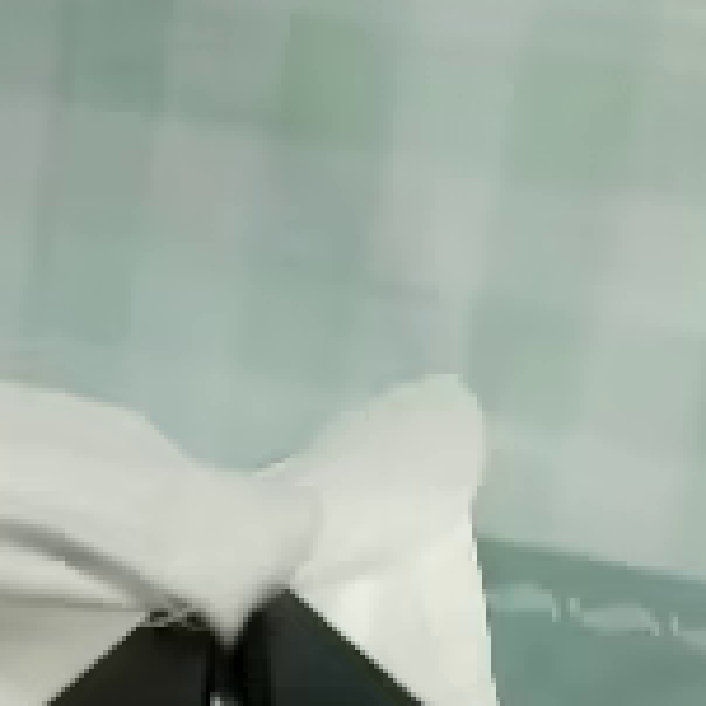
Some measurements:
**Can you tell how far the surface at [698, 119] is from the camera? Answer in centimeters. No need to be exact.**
38 centimeters.

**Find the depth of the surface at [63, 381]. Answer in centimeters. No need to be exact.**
39 centimeters.

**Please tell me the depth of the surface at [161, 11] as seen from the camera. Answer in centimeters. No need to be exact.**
37 centimeters.

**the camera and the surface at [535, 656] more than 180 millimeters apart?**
Yes.

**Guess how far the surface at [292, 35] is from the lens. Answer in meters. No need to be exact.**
0.38 meters.

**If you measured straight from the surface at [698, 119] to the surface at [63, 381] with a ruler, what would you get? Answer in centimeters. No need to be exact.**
24 centimeters.

